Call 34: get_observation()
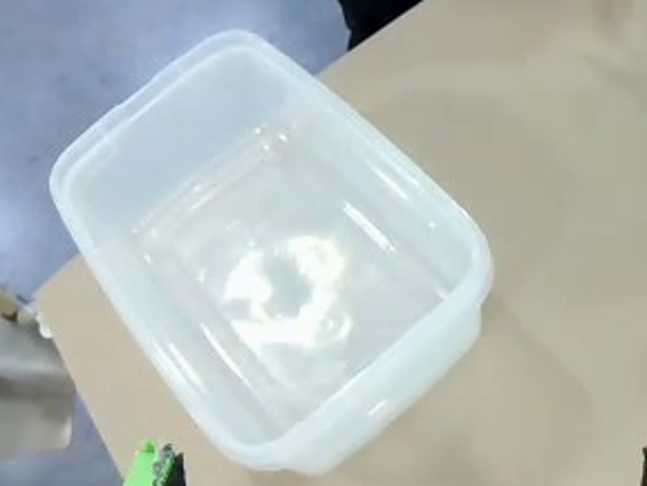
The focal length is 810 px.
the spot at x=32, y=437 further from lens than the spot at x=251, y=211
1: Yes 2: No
1: Yes
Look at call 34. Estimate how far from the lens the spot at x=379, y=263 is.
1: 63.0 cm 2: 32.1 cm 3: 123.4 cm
1: 63.0 cm
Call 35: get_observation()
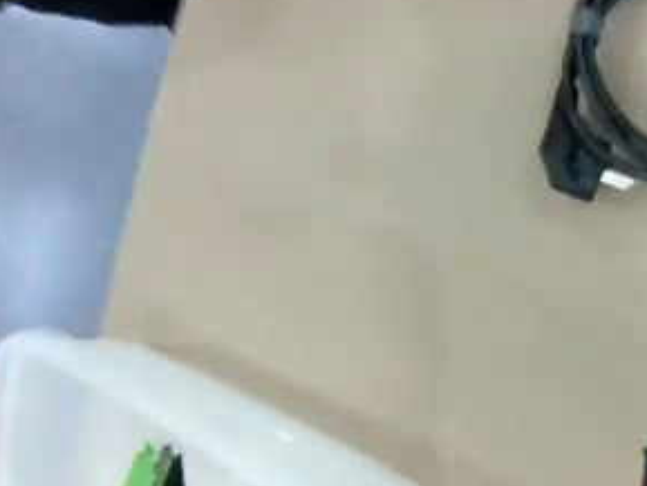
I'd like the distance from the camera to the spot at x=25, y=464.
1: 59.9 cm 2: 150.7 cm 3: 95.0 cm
1: 59.9 cm
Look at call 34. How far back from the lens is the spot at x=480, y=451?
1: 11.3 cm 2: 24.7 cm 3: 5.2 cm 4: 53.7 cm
4: 53.7 cm
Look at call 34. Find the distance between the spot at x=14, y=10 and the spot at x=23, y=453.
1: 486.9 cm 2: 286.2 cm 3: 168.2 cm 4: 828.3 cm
3: 168.2 cm
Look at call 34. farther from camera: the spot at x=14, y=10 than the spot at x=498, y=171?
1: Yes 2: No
1: Yes
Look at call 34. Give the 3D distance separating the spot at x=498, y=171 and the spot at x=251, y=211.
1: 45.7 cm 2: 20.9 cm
2: 20.9 cm
